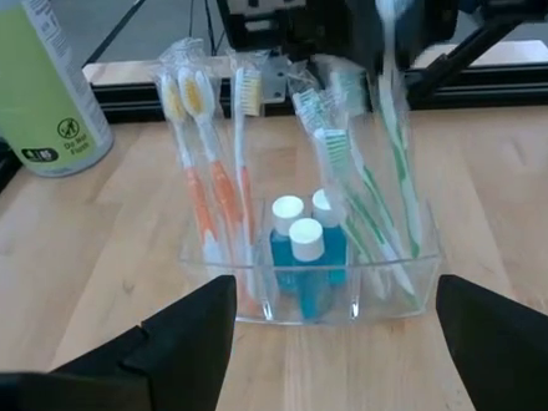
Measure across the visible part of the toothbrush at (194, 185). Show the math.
True size ≈ 14.0 cm
Edge pixels: (164, 75), (216, 263)
Apparent size = √((216 − 164)² + (263 − 75)²) = 195 px
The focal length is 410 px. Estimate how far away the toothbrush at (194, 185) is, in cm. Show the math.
Distance from the camera = focal length × true size / apparent size = 410 × 14.0 / 195 = 29.4 cm
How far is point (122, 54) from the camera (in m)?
2.59
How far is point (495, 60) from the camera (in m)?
0.57
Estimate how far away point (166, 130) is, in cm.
53.0
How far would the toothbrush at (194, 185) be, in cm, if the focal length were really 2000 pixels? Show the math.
Distance from the camera = focal length × true size / apparent size = 2000 × 14.0 / 195 = 143.6 cm
